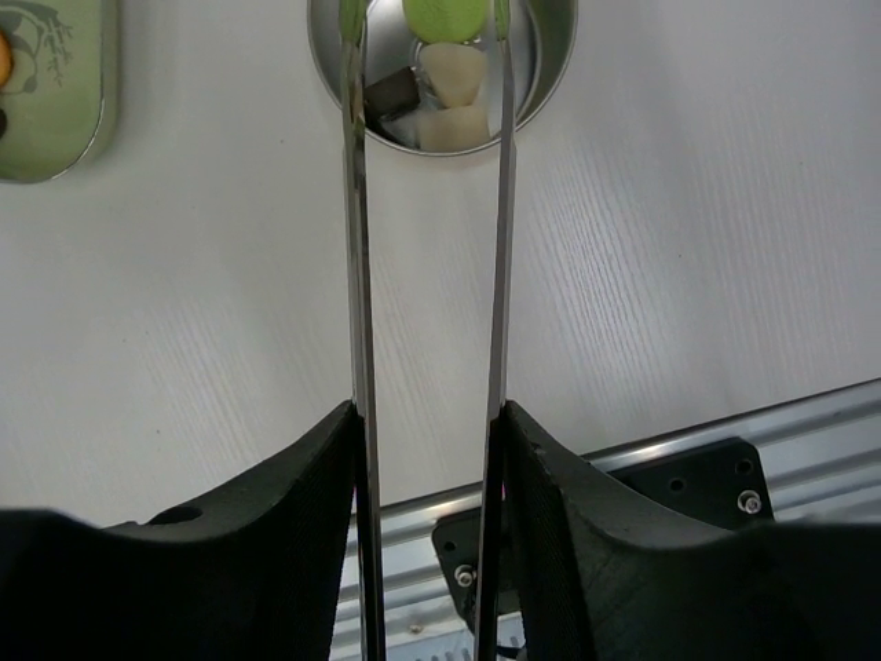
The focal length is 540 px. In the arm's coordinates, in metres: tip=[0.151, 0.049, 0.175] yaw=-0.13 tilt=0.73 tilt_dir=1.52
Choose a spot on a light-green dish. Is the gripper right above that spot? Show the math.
Light-green dish: at (59, 92)
Spot straight below the gripper: (450, 328)
Gap right in the picture ~ -0.221 m
Gap up in the picture ~ 0.130 m
Picture right, in the arm's axes = (cos(yaw), sin(yaw)) = (cos(-0.13), sin(-0.13)) = (0.992, -0.130)
Picture up, in the arm's axes = (-sin(yaw), cos(yaw)) = (0.130, 0.992)
Move = gap right * picture right + gap up * picture up = -0.221 * (0.992, -0.130) + 0.130 * (0.130, 0.992) = (-0.202, 0.158) m
Goal = tip + move = (0.151, 0.049) + (-0.202, 0.158) = (-0.051, 0.207) m
Distance to move = sqrt((-0.202)**2 + 0.158**2) = 0.256 m
Lined up (within 0.02 m)? 0.256 >= 0.02, so no
